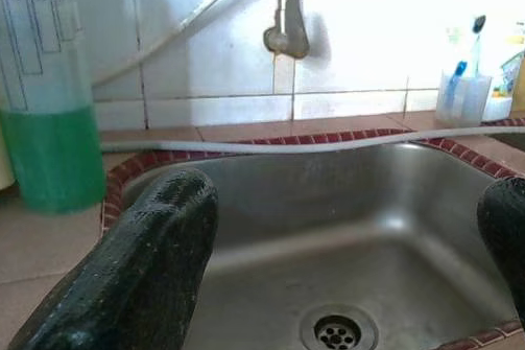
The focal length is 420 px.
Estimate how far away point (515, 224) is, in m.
0.088
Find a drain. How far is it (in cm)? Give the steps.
Location: (338, 333)
Edge pixels: (301, 333), (376, 333)
Span in the image = 376 - 301 = 75 px
Real span: about 8.4 cm
Distance from the camera = focal length * real span / span in the image = 420 * 8.4 / 75 = 47.0 cm
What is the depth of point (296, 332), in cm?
46.1
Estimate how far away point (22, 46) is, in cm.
27.8
